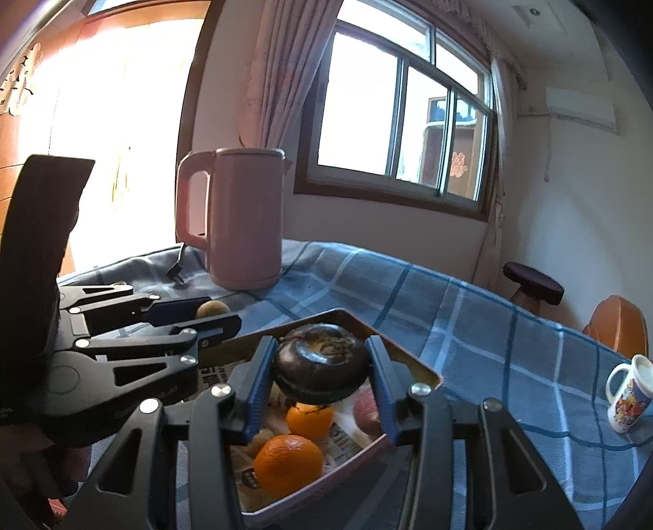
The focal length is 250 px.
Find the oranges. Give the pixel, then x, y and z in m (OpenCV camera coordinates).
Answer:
(288,465), at (-0.018, 0.110, 0.117)

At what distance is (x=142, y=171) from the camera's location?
0.844 meters

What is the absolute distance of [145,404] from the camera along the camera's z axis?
0.062 meters

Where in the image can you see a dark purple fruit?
(320, 367)

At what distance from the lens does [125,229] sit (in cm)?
90.5

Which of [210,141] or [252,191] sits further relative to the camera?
[210,141]

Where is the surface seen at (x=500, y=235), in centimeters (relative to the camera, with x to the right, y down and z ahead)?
(173.6, -41.2, 189.2)

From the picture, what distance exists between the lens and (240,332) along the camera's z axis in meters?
0.293

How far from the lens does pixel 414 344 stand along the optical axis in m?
0.307

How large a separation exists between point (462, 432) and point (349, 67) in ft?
5.123

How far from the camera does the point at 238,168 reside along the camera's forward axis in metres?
0.334

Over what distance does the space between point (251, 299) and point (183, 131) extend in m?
0.909

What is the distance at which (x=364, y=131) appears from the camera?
1.242 metres

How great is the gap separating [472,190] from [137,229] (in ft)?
8.231

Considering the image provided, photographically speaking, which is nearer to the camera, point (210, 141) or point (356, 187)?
point (210, 141)

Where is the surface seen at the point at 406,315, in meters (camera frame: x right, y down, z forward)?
(0.130, 0.054, 0.352)

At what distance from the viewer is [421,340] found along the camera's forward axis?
0.313 m

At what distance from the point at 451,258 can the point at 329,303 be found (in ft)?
6.146

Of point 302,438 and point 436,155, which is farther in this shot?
point 436,155
